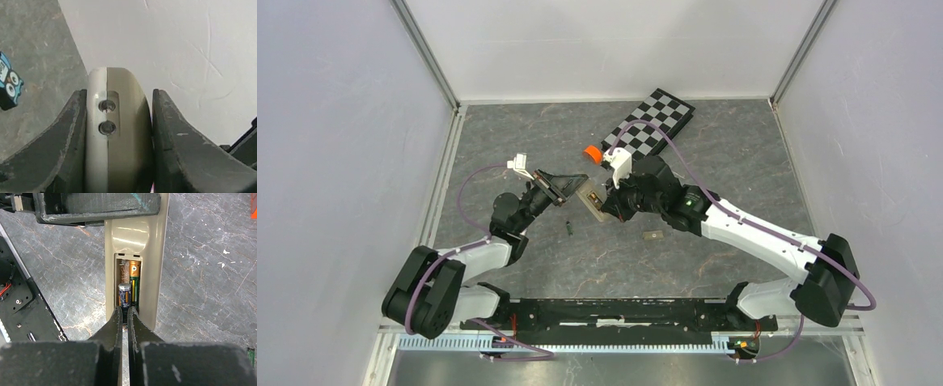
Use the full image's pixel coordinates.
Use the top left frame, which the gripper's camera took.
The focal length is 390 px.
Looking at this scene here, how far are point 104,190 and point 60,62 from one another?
60.5 cm

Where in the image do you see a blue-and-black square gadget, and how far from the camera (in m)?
[0, 77], 0.456 m

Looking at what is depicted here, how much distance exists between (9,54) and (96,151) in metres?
0.450

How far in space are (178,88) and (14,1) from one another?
0.379 metres

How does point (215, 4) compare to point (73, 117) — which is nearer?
point (73, 117)

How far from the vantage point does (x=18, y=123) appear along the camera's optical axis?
497 mm

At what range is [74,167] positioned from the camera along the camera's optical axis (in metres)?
0.092

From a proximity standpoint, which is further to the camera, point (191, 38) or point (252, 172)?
point (191, 38)

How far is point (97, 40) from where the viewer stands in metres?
0.829

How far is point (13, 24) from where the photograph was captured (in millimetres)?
575

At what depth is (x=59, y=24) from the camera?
0.755m

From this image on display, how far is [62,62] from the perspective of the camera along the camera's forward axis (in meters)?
0.702

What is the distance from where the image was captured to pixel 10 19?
22.37 inches

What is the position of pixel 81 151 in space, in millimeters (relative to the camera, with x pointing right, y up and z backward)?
(-12, -14, -105)

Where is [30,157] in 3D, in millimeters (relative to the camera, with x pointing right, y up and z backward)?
(-22, -13, -88)

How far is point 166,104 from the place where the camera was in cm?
12.5

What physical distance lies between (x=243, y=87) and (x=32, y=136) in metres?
0.458
